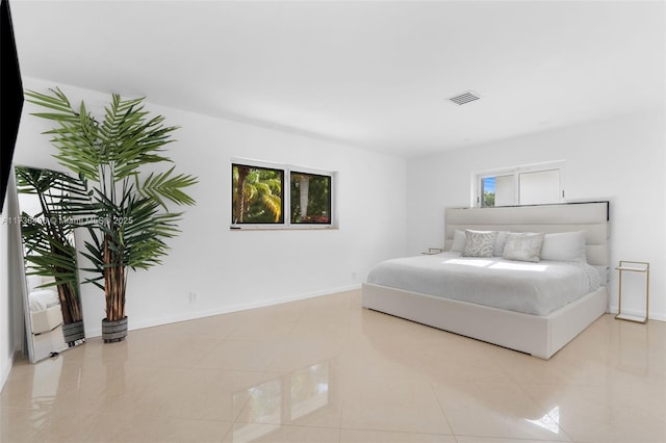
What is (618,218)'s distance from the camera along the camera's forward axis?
375 cm

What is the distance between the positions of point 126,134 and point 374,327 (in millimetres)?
2943

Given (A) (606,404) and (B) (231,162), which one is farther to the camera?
(B) (231,162)

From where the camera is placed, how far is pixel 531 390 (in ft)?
6.71

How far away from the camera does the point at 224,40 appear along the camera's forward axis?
2.16 meters

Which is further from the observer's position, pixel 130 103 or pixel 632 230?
pixel 632 230

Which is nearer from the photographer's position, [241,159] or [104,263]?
[104,263]

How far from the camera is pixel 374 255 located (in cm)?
545

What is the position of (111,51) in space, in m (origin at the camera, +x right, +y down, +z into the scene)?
(-1.61, -1.24, 2.31)

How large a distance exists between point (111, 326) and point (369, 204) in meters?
3.86

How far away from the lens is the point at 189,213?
11.6 feet

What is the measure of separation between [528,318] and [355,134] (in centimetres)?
301

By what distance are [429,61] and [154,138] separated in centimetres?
248

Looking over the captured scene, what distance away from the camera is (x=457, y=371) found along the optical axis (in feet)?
7.60

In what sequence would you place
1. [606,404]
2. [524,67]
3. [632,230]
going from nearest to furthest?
[606,404] < [524,67] < [632,230]

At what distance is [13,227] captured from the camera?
2607 millimetres

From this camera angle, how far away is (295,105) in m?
3.34

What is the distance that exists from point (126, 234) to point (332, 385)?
2.22m

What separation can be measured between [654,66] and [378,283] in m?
3.13

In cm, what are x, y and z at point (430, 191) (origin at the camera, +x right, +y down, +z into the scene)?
(173, -53, 564)

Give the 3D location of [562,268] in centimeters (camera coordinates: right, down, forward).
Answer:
(233, 48, 322)

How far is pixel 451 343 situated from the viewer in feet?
9.40

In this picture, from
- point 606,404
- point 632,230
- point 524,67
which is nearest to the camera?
point 606,404
